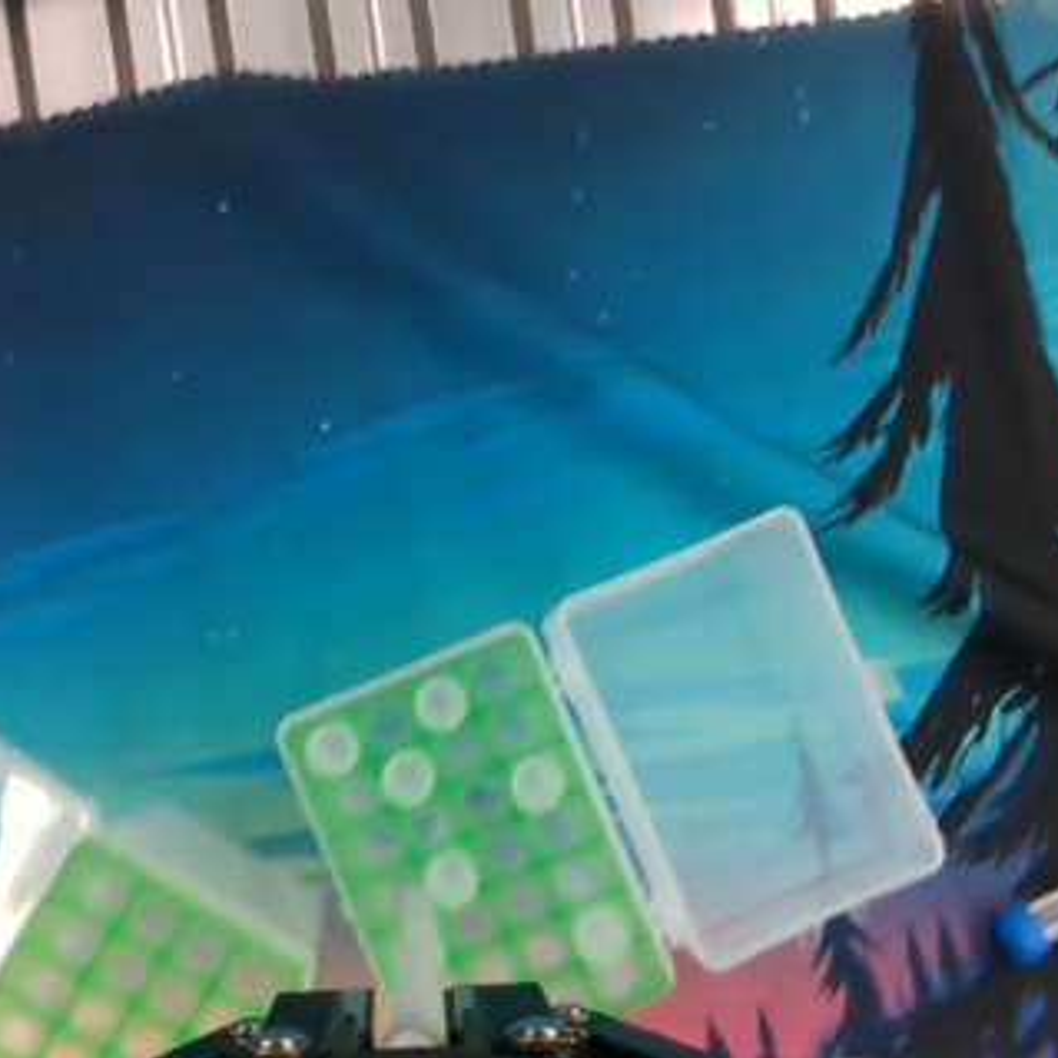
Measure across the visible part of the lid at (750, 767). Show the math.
Actual size ≈ 15.6 cm
Opposite edges: (660, 561), (817, 920)
Apparent size = √((817 − 660)² + (920 − 561)²) = 392 px
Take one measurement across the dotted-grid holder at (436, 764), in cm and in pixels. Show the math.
Actual size ≈ 8.4 cm
Opposite edges: (349, 908), (597, 805)
Apparent size = √((597 − 349)² + (908 − 805)²) = 269 px
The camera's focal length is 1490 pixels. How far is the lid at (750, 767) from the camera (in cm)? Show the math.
Distance from the camera = focal length × actual size / apparent size = 1490 × 15.6 / 392 = 59.3 cm
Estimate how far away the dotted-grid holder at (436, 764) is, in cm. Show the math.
Distance from the camera = focal length × actual size / apparent size = 1490 × 8.4 / 269 = 46.5 cm
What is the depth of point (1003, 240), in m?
0.604
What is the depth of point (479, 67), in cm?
60.4
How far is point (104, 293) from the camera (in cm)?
60.2
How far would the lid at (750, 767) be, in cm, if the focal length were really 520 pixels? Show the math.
Distance from the camera = focal length × actual size / apparent size = 520 × 15.6 / 392 = 20.7 cm
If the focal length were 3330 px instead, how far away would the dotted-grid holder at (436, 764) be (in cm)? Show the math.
Distance from the camera = focal length × actual size / apparent size = 3330 × 8.4 / 269 = 104.0 cm
